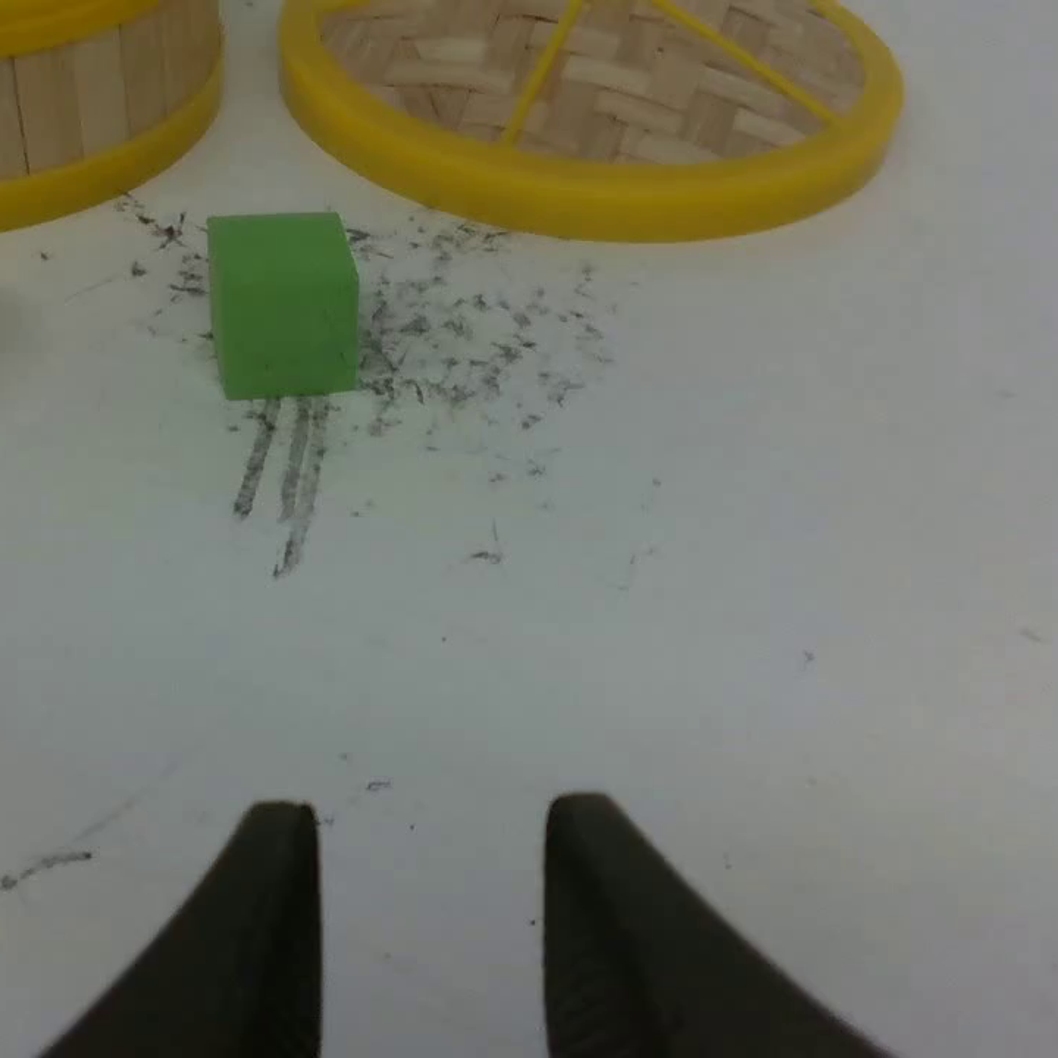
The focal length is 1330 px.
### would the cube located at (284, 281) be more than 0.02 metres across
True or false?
true

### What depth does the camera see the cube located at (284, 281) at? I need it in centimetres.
~32.5 centimetres

